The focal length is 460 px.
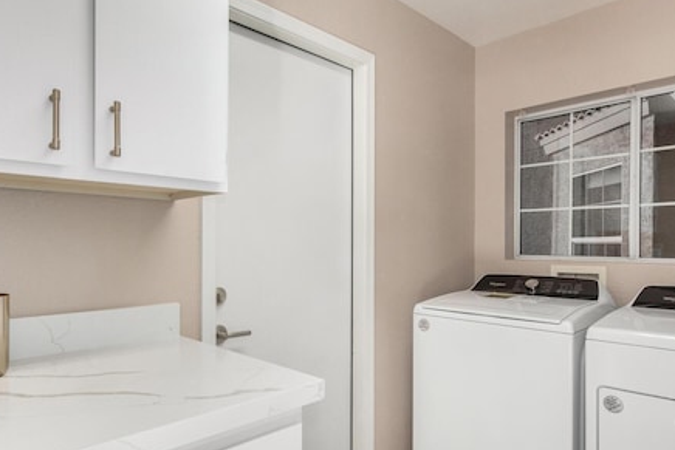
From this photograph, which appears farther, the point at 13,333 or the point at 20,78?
the point at 13,333

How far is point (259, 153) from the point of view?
1835 millimetres

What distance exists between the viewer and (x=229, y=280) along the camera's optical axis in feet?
5.66

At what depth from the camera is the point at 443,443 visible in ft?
6.98

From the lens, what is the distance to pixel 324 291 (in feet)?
6.84

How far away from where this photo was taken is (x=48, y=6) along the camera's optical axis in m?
0.96

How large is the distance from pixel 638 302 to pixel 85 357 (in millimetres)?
2218

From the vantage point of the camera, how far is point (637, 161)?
8.27 ft

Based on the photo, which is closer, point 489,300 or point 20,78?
point 20,78

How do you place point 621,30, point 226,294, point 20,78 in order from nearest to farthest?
point 20,78, point 226,294, point 621,30

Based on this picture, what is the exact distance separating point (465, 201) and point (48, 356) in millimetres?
2328

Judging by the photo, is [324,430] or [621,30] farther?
[621,30]

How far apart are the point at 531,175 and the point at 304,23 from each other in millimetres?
1663

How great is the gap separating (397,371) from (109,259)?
1.54 meters

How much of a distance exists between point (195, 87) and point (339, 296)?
4.06ft

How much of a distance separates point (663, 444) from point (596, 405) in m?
0.21

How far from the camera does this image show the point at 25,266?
117cm

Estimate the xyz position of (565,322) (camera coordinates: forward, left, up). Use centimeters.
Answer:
(183, -86, -37)

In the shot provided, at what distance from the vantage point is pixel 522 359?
191 centimetres

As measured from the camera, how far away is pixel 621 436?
167 centimetres

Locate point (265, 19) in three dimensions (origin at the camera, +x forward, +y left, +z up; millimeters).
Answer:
(1757, 276, 772)

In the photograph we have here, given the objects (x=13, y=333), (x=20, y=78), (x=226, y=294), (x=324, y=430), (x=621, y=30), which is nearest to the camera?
(x=20, y=78)

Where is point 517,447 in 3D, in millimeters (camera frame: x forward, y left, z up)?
(1914, -724, -907)
